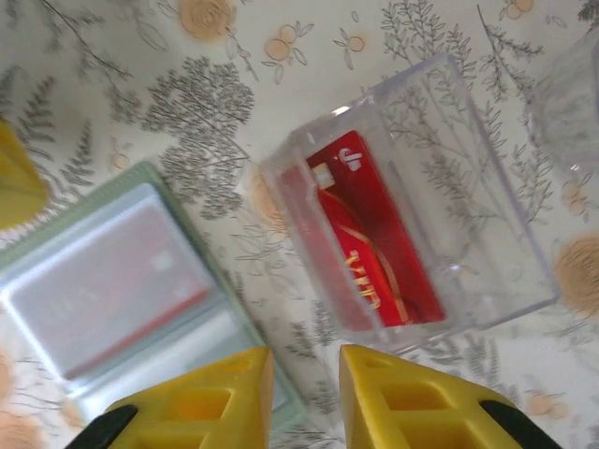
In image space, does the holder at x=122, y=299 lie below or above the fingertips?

The holder at x=122, y=299 appears above the fingertips in the picture.

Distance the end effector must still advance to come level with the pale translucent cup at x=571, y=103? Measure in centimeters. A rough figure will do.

10 centimeters more.

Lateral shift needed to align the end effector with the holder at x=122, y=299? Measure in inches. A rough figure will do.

Close to 4 inches left.

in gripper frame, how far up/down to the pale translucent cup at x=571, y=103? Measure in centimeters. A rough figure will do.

Move 5 centimeters up.

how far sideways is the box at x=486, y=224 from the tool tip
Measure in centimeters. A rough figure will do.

10 centimeters right, approximately.

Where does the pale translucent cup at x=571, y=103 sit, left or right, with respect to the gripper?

The answer is right.

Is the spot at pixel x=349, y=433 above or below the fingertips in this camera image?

The spot at pixel x=349, y=433 appears below the fingertips in the camera image.

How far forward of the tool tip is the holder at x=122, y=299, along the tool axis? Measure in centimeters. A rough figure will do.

Looks like 8 centimeters.

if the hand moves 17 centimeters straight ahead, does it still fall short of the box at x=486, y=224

No

